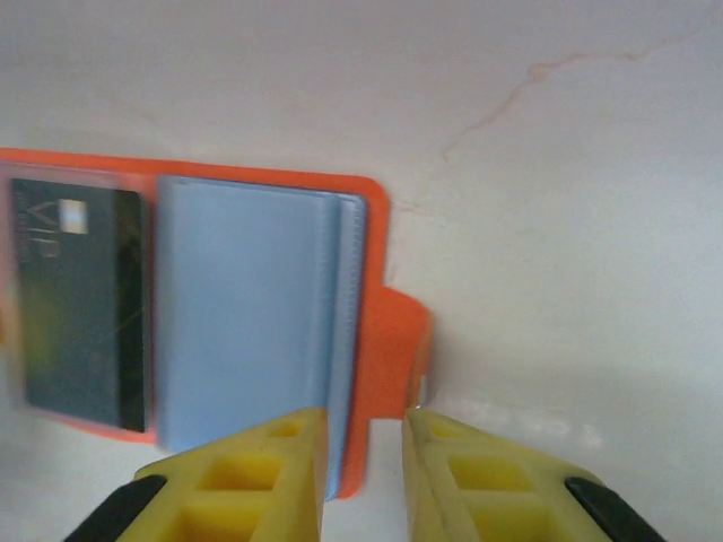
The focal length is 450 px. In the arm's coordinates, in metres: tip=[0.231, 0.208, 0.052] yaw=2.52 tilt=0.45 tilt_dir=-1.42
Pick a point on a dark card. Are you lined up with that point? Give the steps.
Dark card: pixel (79, 306)
Going straight down, the gripper lands at: (408, 366)
Gap right in the image ~ -0.116 m
Gap up in the image ~ 0.011 m
Image right, in the arm's axes = (cos(yaw), sin(yaw)) = (cos(2.52), sin(2.52)) = (-0.813, 0.582)
Image up, in the arm's axes = (-sin(yaw), cos(yaw)) = (-0.582, -0.813)
Move = gap right * image right + gap up * image up = -0.116 * (-0.813, 0.582) + 0.011 * (-0.582, -0.813) = (0.088, -0.076) m
Target = tip + move = (0.231, 0.208) + (0.088, -0.076) = (0.319, 0.132) m
Length of the move = sqrt(0.088**2 + (-0.076)**2) = 0.116 m
Lined up (within 0.02 m)? 0.116 >= 0.02, so no
